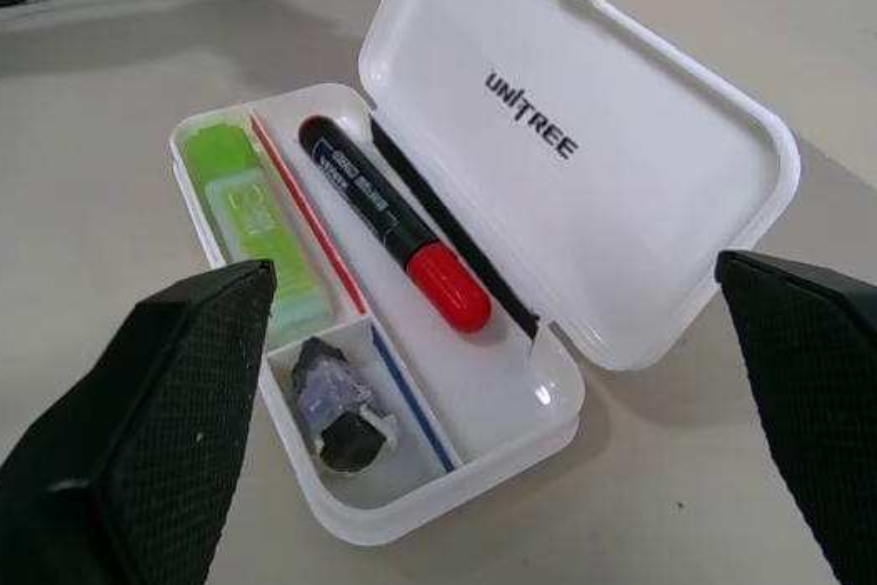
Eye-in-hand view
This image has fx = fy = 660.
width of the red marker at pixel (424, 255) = 1.6 centimetres
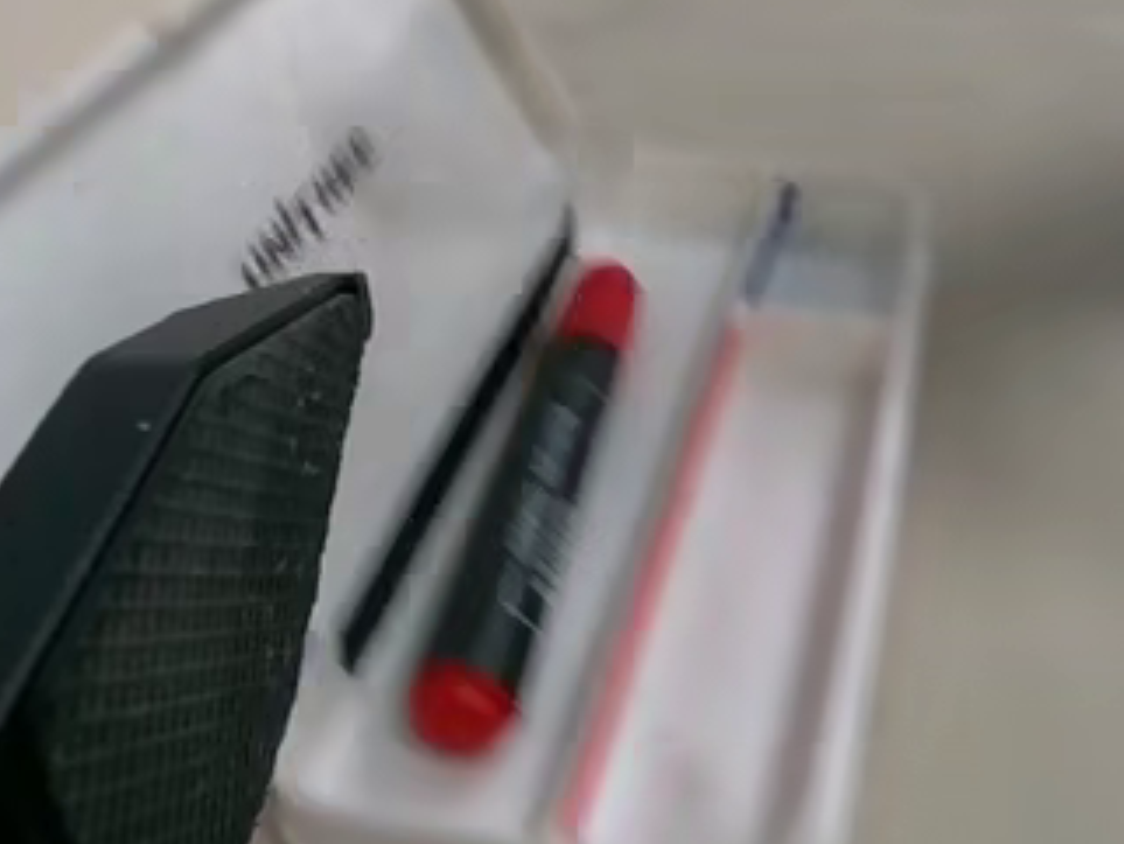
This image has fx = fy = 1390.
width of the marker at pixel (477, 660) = 1.6 centimetres
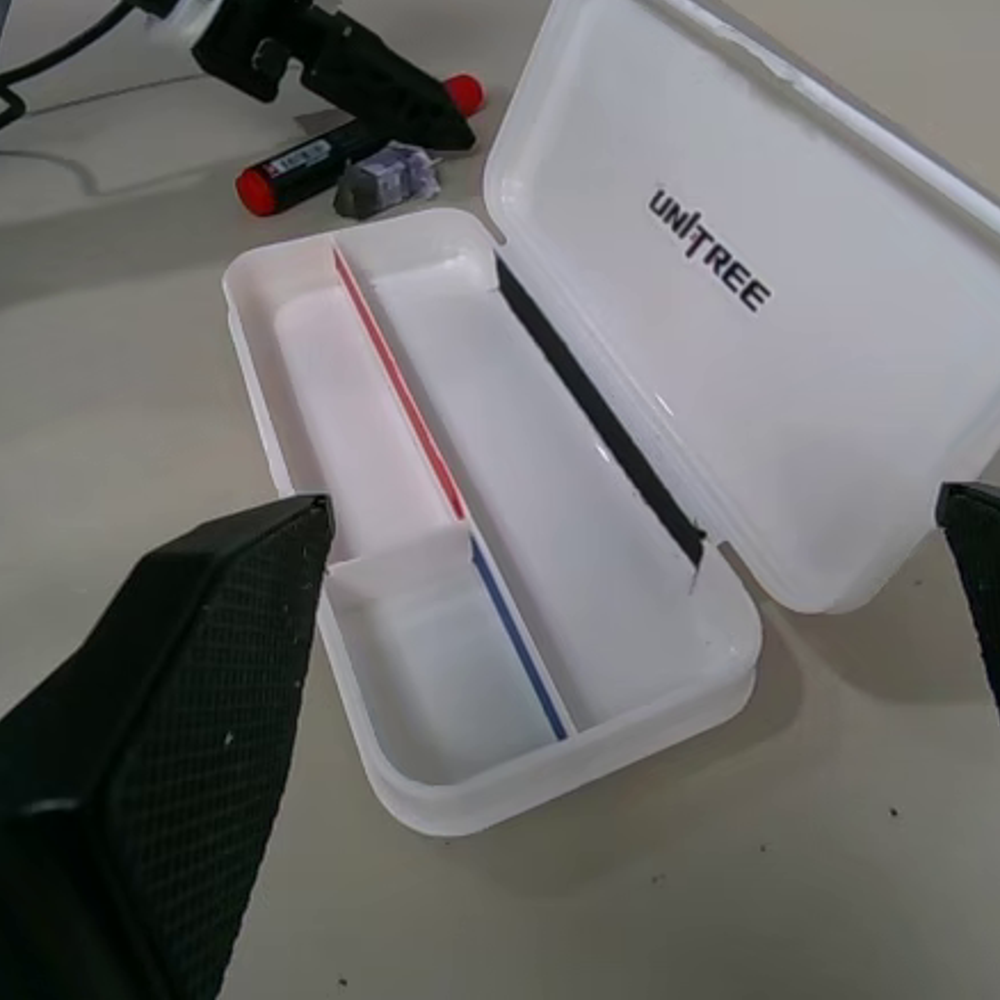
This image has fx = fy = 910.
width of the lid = 8.9 centimetres
